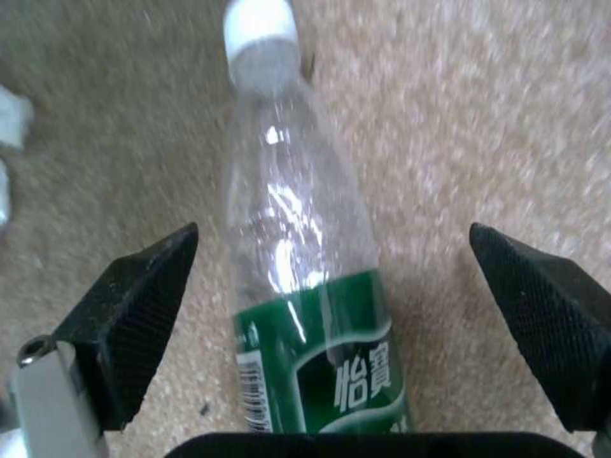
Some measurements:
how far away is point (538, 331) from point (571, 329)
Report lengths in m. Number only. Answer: 0.011
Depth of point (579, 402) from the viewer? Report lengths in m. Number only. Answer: 0.073
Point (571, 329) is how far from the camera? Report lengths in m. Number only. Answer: 0.075
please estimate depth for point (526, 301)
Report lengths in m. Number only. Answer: 0.090
